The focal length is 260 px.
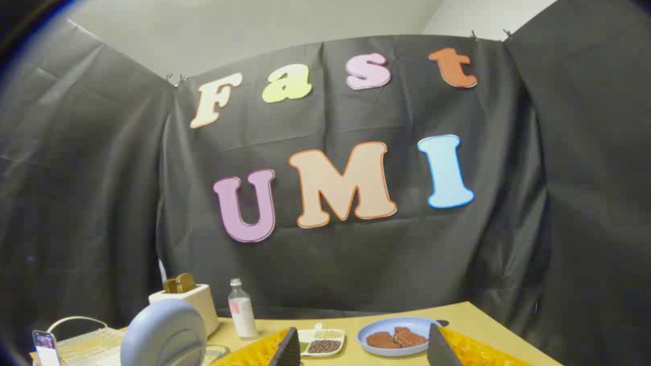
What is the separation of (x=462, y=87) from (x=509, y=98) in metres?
0.209

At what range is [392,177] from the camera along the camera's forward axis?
93.5cm

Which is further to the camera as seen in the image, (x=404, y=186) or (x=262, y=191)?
(x=262, y=191)

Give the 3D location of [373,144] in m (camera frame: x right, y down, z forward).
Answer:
(0.175, -0.172, 0.986)

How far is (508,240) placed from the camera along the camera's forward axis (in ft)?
2.377

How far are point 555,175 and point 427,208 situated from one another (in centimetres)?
50.6

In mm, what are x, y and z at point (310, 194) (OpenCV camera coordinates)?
(-55, 47, 989)

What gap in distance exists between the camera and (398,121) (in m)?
0.990

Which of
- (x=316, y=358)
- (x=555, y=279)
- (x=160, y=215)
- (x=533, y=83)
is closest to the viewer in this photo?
(x=316, y=358)

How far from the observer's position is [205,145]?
1146 mm

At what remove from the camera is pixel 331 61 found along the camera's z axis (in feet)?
3.778

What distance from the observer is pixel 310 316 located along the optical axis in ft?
2.895

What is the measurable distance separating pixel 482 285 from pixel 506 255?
0.485ft

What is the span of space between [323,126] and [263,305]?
2.794ft

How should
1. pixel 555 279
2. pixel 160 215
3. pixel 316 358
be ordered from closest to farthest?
pixel 316 358 → pixel 555 279 → pixel 160 215

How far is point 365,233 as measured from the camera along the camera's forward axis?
0.904 metres

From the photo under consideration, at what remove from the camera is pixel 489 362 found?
0.072 metres

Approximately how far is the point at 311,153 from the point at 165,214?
724mm

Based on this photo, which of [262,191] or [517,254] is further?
[262,191]

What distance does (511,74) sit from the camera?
0.859 meters

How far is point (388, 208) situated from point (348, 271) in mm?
295

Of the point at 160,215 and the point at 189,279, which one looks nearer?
the point at 189,279

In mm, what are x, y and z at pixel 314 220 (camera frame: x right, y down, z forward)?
(-40, 157, 960)
